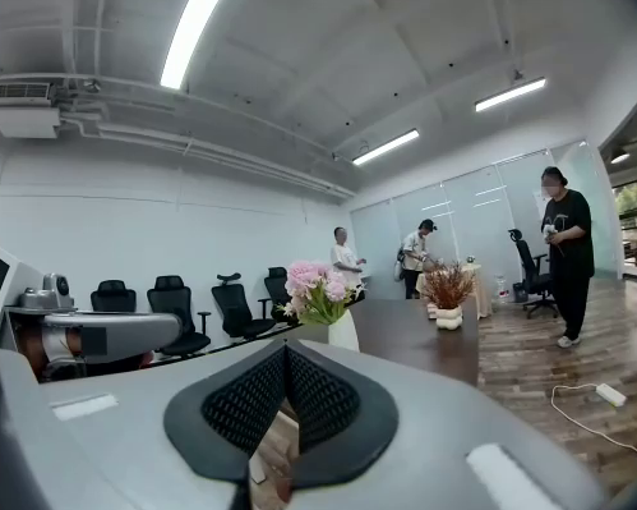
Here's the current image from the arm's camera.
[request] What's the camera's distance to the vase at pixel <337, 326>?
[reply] 42.7 centimetres.
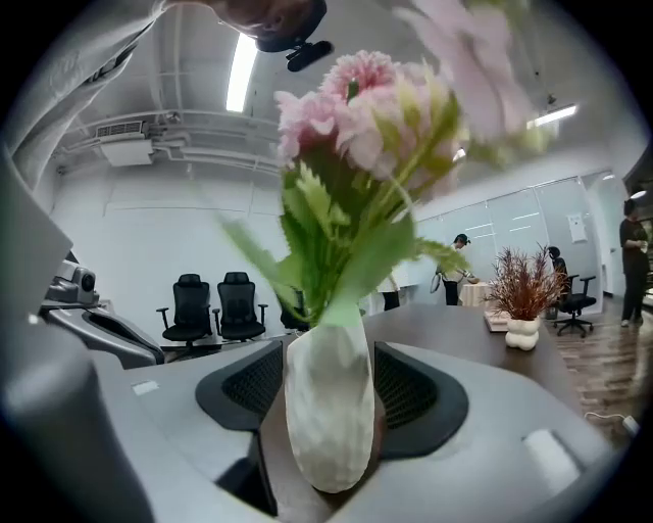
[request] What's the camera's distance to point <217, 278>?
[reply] 198.6 centimetres.
